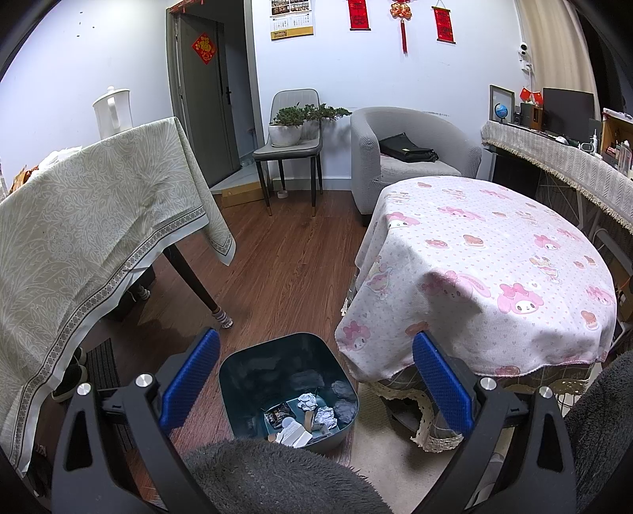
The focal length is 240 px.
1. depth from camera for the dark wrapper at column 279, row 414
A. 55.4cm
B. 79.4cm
A
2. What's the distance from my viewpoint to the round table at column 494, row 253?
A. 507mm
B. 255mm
B
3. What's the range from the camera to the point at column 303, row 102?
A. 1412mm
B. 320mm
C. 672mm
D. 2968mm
A
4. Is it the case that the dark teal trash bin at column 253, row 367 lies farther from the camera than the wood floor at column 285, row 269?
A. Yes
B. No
B
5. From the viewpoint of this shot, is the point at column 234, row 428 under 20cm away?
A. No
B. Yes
A
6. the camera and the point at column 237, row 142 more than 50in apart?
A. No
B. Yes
B
